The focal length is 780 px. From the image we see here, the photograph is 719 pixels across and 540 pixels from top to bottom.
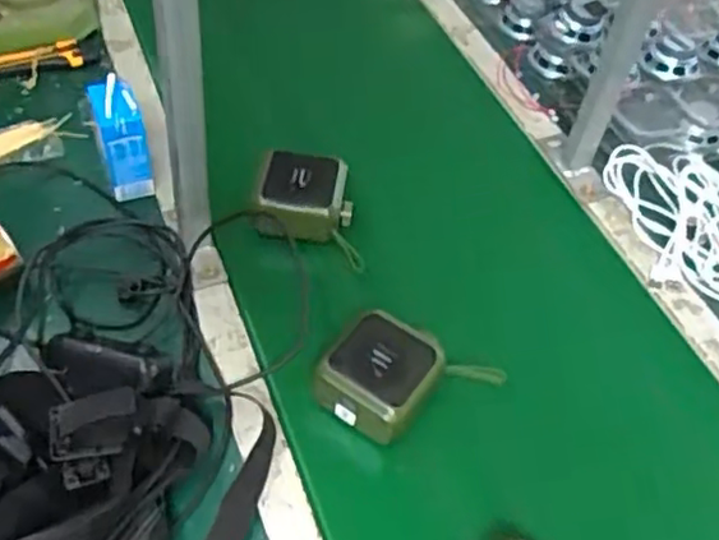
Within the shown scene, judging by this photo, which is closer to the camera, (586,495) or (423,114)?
(586,495)

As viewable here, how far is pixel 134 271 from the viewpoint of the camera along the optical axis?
2.489 feet

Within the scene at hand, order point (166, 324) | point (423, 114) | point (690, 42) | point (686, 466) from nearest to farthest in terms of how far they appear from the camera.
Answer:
point (166, 324) → point (686, 466) → point (690, 42) → point (423, 114)

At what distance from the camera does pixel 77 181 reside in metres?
0.832

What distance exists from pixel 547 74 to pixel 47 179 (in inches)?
24.68

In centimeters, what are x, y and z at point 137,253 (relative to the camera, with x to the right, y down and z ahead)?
(-21.9, -1.6, 76.5)

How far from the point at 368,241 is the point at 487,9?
36.7cm

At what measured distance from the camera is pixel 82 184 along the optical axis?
0.831 metres

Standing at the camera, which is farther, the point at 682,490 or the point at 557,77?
the point at 557,77

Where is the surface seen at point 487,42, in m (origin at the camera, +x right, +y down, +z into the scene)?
(0.172, -0.306, 1.056)

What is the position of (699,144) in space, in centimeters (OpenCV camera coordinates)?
(39.5, -14.6, 92.4)

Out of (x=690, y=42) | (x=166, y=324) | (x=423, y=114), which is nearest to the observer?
(x=166, y=324)

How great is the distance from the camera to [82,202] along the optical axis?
0.819 m

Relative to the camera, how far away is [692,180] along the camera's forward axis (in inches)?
34.71

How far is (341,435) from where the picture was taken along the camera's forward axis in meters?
0.684

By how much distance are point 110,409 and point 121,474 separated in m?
0.052

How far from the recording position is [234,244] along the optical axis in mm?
791

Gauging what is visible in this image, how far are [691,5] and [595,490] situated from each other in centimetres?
65.3

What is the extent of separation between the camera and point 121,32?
3.270ft

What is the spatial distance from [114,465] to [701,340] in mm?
551

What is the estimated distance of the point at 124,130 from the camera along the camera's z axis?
76.2cm

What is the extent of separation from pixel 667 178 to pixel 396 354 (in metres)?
0.415

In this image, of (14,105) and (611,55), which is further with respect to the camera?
(14,105)
